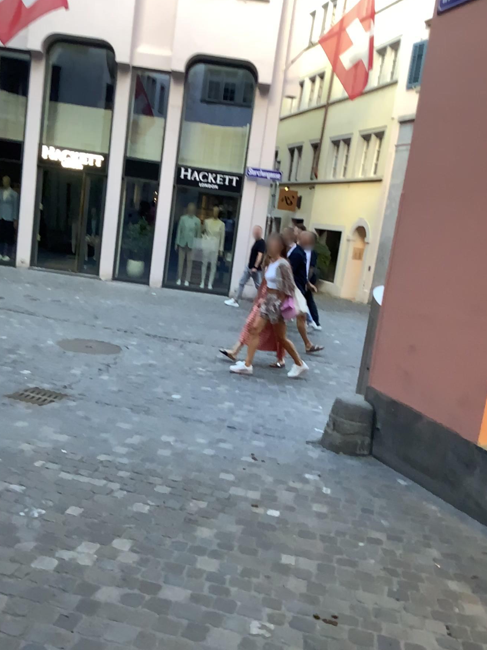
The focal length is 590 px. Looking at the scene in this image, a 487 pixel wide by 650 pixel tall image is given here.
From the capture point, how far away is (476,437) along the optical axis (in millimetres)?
3499

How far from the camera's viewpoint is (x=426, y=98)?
4120 mm

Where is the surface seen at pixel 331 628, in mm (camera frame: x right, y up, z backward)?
(331, -1133, -2227)

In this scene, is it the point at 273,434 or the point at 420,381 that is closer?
the point at 420,381

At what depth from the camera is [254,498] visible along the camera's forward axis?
3356 mm

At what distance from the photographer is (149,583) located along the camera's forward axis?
2.33 meters

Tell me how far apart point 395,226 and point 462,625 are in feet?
9.19

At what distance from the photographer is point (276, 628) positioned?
2168mm

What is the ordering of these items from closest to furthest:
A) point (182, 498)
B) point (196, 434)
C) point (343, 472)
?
point (182, 498) < point (343, 472) < point (196, 434)

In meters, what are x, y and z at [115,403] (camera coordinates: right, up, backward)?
(-1.05, -0.64, -4.82)

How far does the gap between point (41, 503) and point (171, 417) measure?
1870 millimetres

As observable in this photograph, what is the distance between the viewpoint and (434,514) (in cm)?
353

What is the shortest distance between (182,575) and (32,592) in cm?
58

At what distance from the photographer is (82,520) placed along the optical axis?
2.78 m

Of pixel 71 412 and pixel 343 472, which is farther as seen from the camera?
pixel 71 412

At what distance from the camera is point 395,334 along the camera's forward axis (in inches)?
171

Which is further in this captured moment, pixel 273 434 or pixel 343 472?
pixel 273 434

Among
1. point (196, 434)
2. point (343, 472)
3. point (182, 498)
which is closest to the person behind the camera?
point (182, 498)

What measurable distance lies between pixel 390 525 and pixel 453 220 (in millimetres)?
1947

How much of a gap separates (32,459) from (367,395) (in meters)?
2.50

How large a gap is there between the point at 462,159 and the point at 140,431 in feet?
9.37

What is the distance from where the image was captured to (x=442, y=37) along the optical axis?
4003mm

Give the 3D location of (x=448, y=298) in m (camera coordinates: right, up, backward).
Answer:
(1.33, 0.17, -3.83)
